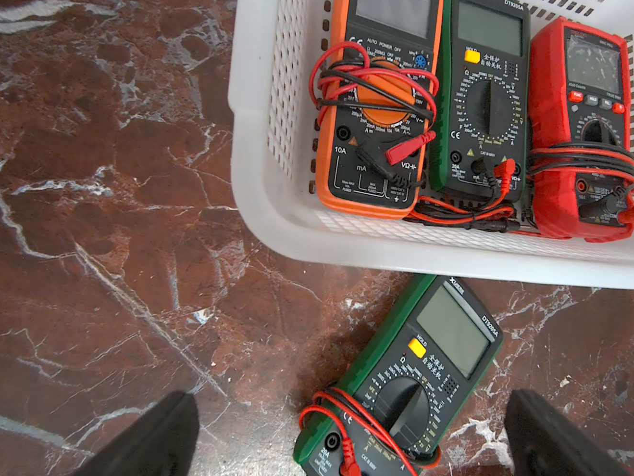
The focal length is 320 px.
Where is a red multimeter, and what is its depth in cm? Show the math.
Location: (585, 174)
Endpoints: (577, 23), (598, 241)
Span in pixels = sqrt((598 - 577)**2 + (241 - 23)**2) = 219 px
Actual span ~ 17.4 cm
Distance from the camera = focal length * actual span / span in pixels = 320 * 17.4 / 219 = 25.4 cm
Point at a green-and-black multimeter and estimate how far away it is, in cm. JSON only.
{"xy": [482, 128], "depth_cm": 26.1}
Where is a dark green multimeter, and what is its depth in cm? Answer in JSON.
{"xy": [415, 375], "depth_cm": 23.3}
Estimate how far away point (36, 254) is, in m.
0.21
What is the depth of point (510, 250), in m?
0.20
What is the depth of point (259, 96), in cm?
14.9
